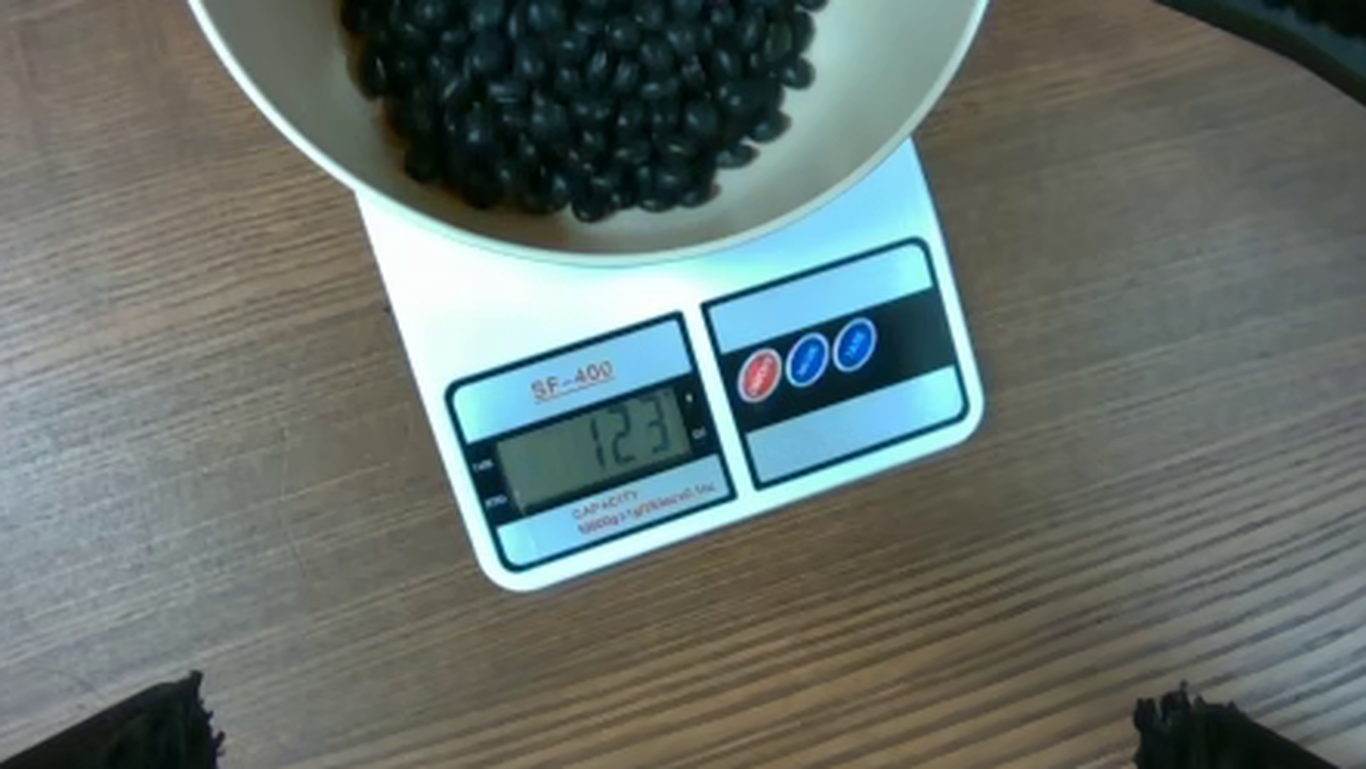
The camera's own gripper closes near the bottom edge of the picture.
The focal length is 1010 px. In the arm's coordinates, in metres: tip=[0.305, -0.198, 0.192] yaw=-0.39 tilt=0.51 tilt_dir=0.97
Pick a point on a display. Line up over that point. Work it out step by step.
Display: at (594, 449)
Where the gripper would land: (624, 536)
Offset right in the picture ~ -0.008 m
Offset up in the picture ~ 0.025 m
Picture right, in the arm's axes = (cos(yaw), sin(yaw)) = (cos(-0.39), sin(-0.39)) = (0.925, -0.380)
Picture up, in the arm's axes = (-sin(yaw), cos(yaw)) = (0.380, 0.925)
Move = offset right * picture right + offset up * picture up = -0.008 * (0.925, -0.380) + 0.025 * (0.380, 0.925) = (0.002, 0.026) m
New position = tip + move = (0.305, -0.198) + (0.002, 0.026) = (0.307, -0.172) m
Distance to move = sqrt(0.002**2 + 0.026**2) = 0.026 m
Lined up before moving (within 0.02 m)? 0.026 >= 0.02, so no
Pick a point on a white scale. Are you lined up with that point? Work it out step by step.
White scale: at (678, 393)
Where the gripper would land: (624, 536)
Offset right in the picture ~ 0.015 m
Offset up in the picture ~ 0.040 m
Picture right, in the arm's axes = (cos(yaw), sin(yaw)) = (cos(-0.39), sin(-0.39)) = (0.925, -0.380)
Picture up, in the arm's axes = (-sin(yaw), cos(yaw)) = (0.380, 0.925)
Move = offset right * picture right + offset up * picture up = 0.015 * (0.925, -0.380) + 0.040 * (0.380, 0.925) = (0.029, 0.031) m
New position = tip + move = (0.305, -0.198) + (0.029, 0.031) = (0.334, -0.167) m
Distance to move = sqrt(0.029**2 + 0.031**2) = 0.042 m
Lined up (within 0.02 m)? 0.042 >= 0.02, so no
